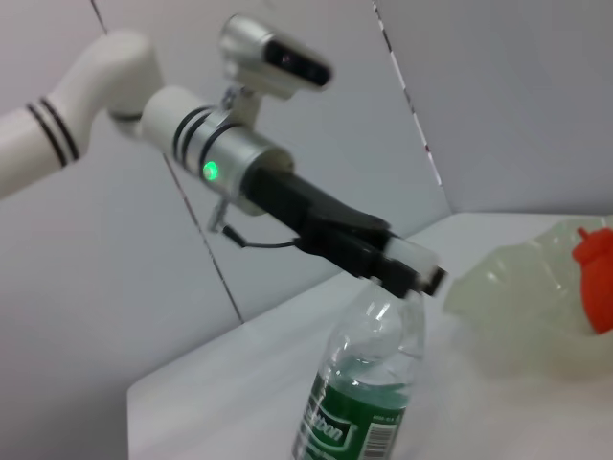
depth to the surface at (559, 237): 55.8 centimetres.
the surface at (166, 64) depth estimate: 81.2 centimetres.
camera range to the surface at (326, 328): 73.2 centimetres.
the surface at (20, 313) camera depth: 79.4 centimetres.
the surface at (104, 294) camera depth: 82.7 centimetres.
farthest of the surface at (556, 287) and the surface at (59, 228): The surface at (59, 228).
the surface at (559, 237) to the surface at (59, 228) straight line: 62.9 centimetres.
